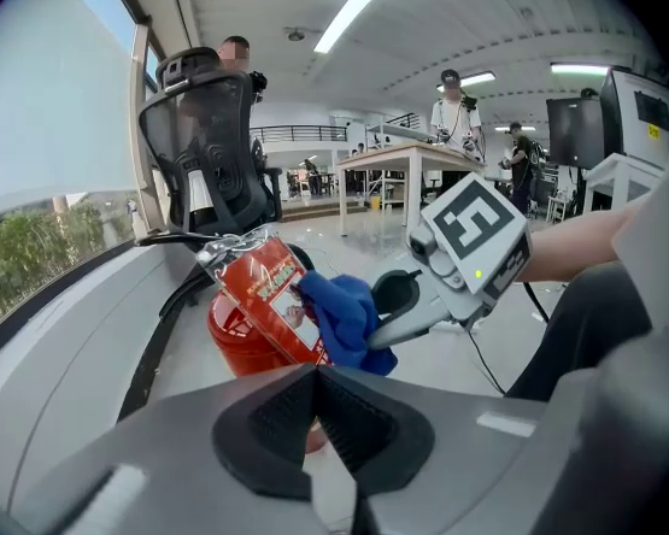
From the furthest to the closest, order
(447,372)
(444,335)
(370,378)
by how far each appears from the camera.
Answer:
1. (444,335)
2. (447,372)
3. (370,378)

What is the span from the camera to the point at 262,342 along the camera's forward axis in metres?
0.142

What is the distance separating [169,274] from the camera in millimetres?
750

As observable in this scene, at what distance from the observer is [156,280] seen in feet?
2.012

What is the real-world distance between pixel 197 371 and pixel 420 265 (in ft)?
2.385

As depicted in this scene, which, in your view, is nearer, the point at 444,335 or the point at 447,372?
the point at 447,372

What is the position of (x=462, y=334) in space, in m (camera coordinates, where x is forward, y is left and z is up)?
(0.611, -0.496, -0.249)

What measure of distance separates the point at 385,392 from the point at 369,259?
127.3 centimetres

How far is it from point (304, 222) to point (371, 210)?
162.2cm

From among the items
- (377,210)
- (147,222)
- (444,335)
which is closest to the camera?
(444,335)

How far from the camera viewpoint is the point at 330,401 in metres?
0.085

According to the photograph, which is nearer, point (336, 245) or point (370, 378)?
point (370, 378)

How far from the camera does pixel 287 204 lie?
11.482 ft

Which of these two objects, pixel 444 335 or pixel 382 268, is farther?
pixel 444 335

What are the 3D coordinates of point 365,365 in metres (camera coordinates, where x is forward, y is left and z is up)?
(0.193, -0.038, -0.112)

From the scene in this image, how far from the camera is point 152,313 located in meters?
0.526

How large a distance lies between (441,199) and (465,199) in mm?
24

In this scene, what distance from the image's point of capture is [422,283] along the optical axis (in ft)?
0.562

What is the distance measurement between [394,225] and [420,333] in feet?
7.750

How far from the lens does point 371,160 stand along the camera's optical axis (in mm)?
1248

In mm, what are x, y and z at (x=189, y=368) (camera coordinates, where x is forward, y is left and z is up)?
(479, 513, -363)

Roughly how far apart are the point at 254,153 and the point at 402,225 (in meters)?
2.040

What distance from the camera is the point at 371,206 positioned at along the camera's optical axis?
3.770 metres
